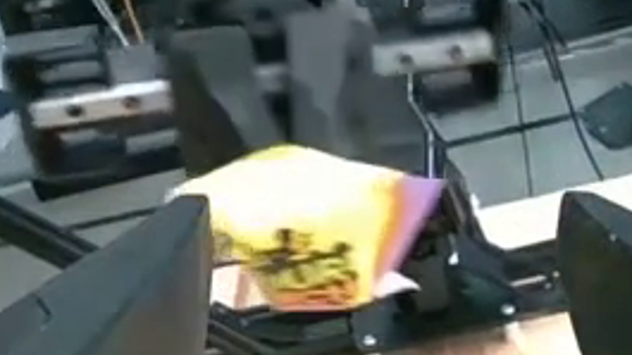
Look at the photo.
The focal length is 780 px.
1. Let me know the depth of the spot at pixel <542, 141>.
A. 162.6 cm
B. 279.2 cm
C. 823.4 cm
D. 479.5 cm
B
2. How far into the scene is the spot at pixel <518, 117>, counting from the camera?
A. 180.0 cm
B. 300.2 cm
B
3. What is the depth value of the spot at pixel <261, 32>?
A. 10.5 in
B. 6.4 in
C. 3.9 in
A
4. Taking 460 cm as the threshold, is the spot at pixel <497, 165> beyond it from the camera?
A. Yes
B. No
B
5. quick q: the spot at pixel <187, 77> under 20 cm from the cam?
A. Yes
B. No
B
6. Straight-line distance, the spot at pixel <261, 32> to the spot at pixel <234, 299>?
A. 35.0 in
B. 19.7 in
B
